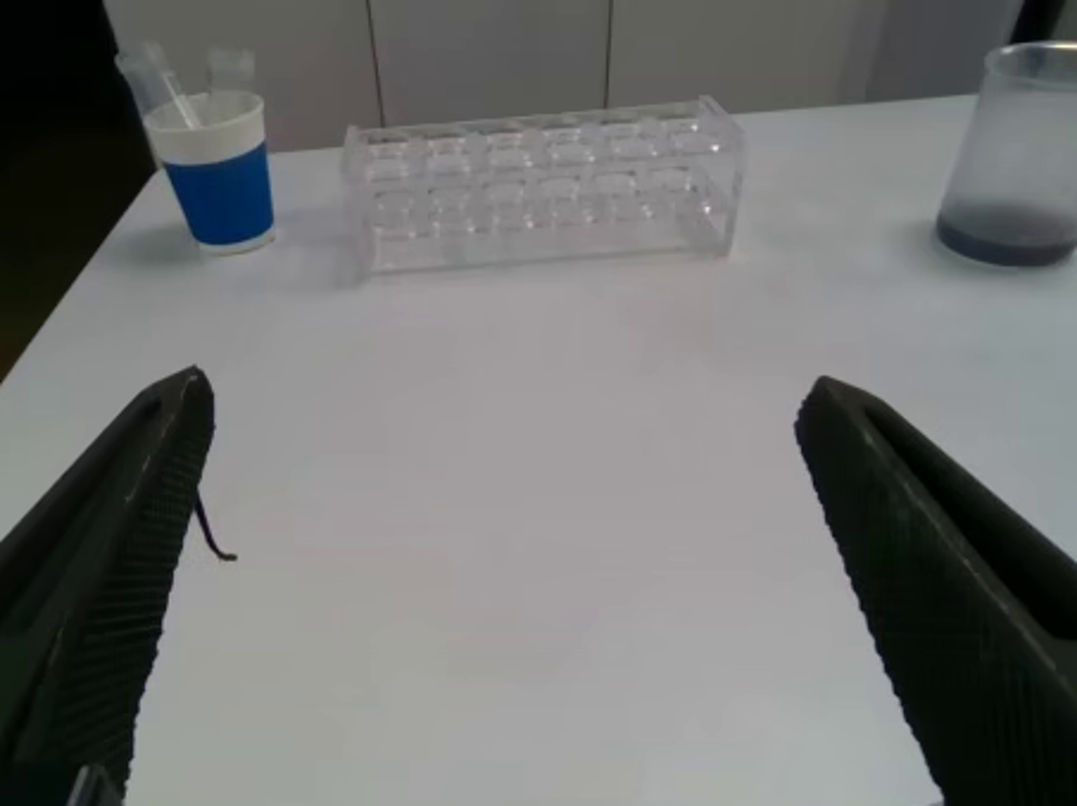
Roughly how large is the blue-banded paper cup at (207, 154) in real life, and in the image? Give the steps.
True span ≈ 11.0 cm
Edge pixels: (202, 93), (217, 252)
Span in pixels = √((217 - 202)² + (252 - 93)²) = 160 px
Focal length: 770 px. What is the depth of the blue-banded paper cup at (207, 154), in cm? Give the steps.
Depth = focal length · true span / span in pixels = 770 · 11.0 / 160 = 52.9 cm
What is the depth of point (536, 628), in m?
0.289
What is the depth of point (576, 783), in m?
0.245
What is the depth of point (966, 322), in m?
0.410
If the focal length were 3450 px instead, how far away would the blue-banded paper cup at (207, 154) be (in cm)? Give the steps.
Depth = focal length · true span / span in pixels = 3450 · 11.0 / 160 = 237.2 cm
